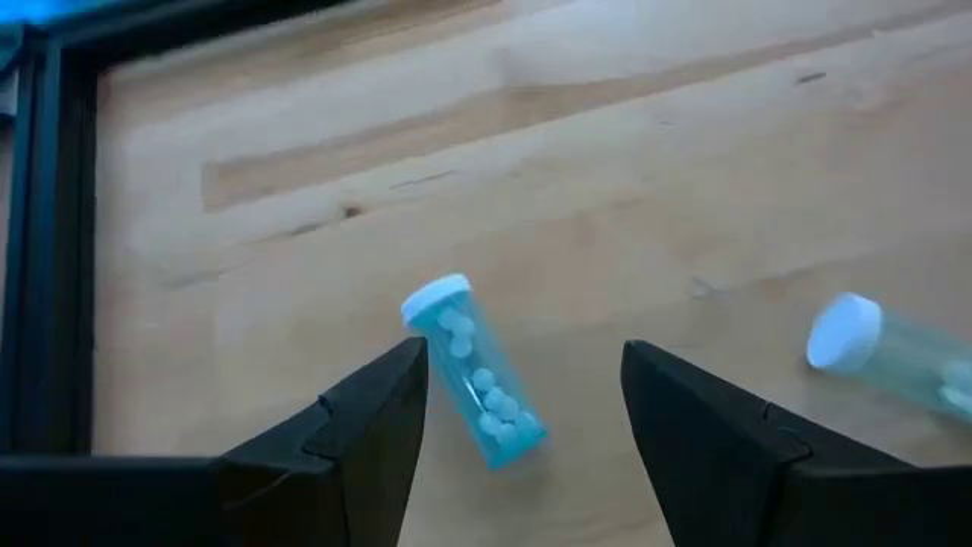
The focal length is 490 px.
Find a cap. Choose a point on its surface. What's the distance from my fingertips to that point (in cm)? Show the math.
Where the fingertips would meet: pixel (534, 363), depth ≈ 11.0 cm
Cap: pixel (845, 333), depth ≈ 15.9 cm
Ahead = object depth - fingertip depth = 15.9 - 11.0 = 4.9 cm
Right of the fingertips ≈ 10.6 cm
Down from the fingertips ≈ -0.1 cm
Straight-line distance = sqrt(ahead^2 + right^2 + down^2) = sqrt(4.9^2 + 10.6^2 + (-0.1)^2) = 11.7 cm
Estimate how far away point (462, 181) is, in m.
0.20
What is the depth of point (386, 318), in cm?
18.7
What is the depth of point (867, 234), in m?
0.18
